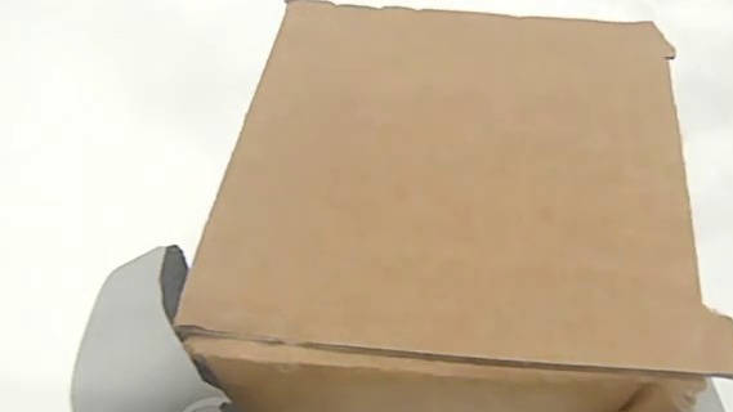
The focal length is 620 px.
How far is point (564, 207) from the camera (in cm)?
10.1
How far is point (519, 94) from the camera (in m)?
0.114
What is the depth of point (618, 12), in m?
0.357
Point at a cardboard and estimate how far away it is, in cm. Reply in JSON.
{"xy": [442, 276], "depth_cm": 9.3}
